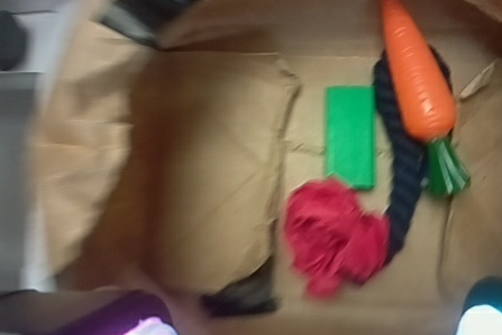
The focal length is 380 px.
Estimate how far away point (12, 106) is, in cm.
29.4
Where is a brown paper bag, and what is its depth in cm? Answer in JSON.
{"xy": [173, 153], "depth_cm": 24.5}
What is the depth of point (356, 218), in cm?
20.5
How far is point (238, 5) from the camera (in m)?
0.228
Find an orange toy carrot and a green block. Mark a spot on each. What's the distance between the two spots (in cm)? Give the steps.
Orange toy carrot: pixel (428, 106), depth ≈ 20.3 cm
Green block: pixel (349, 104), depth ≈ 22.9 cm
Offset in the image plane ≈ 4.0 cm
Depth offset = 22.9 - 20.3 = 2.6 cm
Distance = √(offset in the image plane² + depth offset²) = √(4.0² + 2.6²) = 4.8 cm
